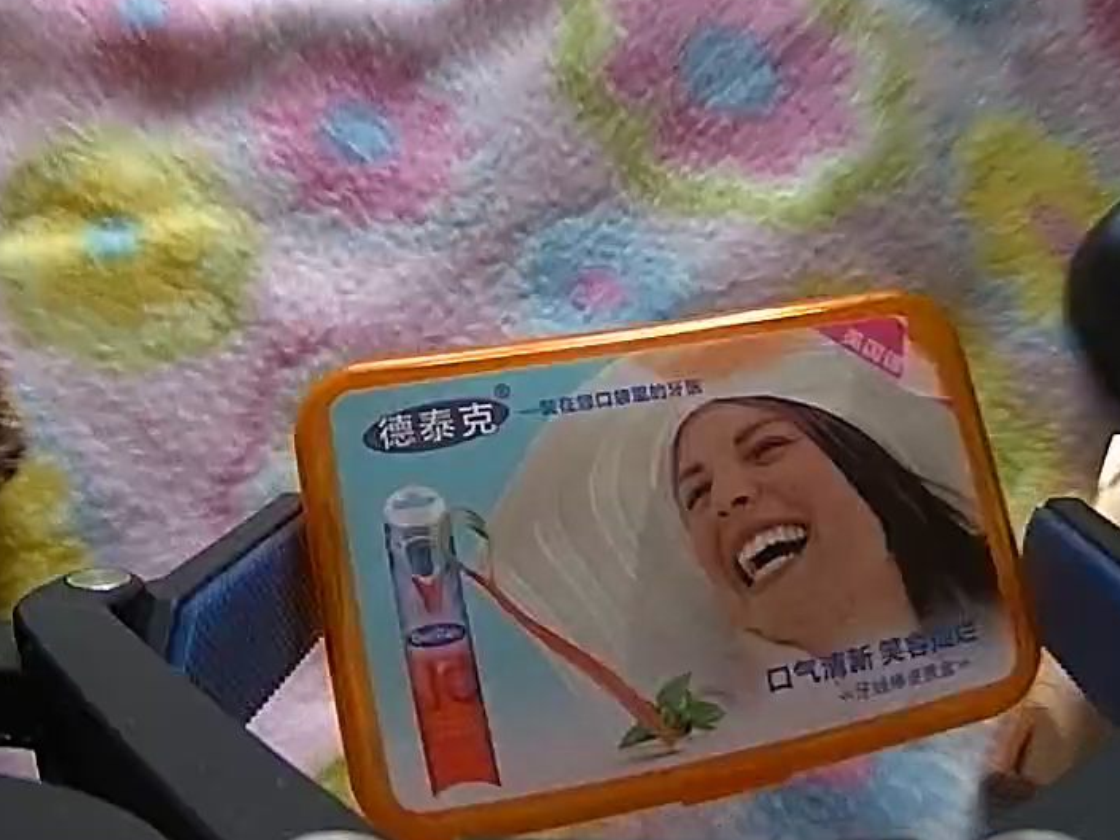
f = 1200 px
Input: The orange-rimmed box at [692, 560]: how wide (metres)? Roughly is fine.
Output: I'd estimate 0.06 metres.
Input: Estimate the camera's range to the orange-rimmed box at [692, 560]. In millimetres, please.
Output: Estimated at 133 millimetres.
